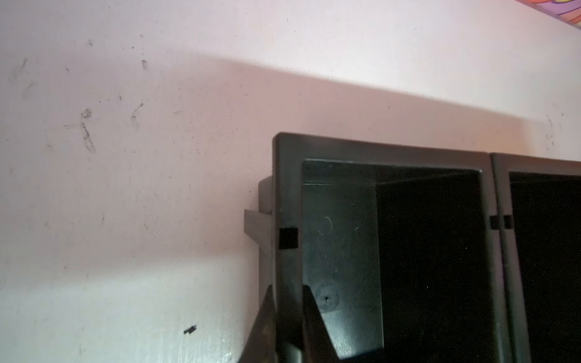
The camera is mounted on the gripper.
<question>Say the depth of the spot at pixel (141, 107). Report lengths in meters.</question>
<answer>approximately 0.128 m</answer>
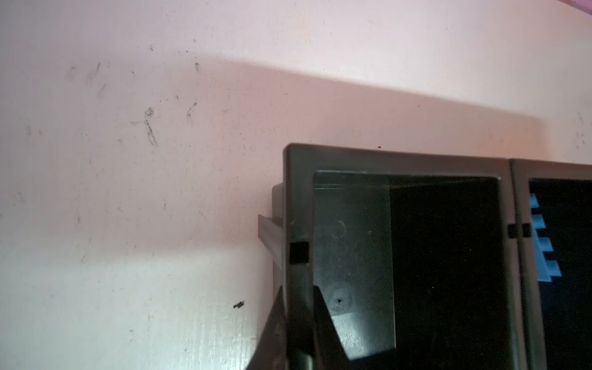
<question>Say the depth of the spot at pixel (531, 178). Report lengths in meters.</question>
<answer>approximately 0.117 m</answer>
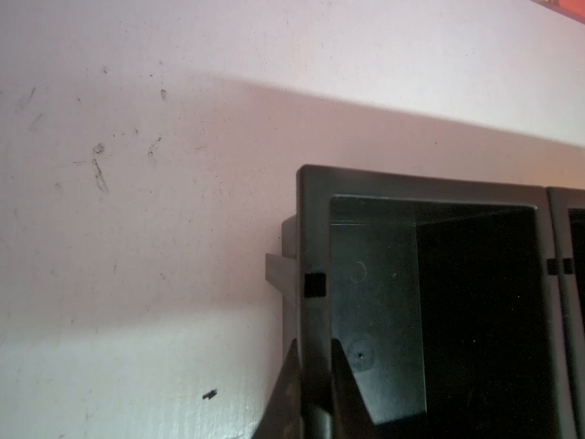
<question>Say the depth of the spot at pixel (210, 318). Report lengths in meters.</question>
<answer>approximately 0.138 m</answer>
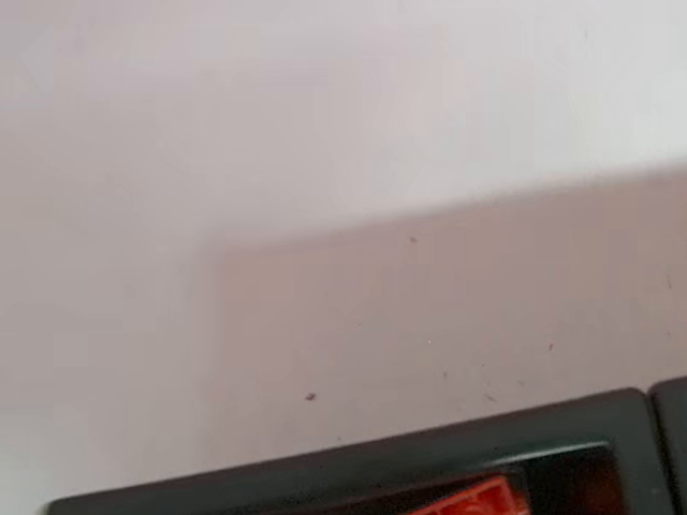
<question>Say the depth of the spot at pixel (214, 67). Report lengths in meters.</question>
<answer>approximately 0.252 m</answer>
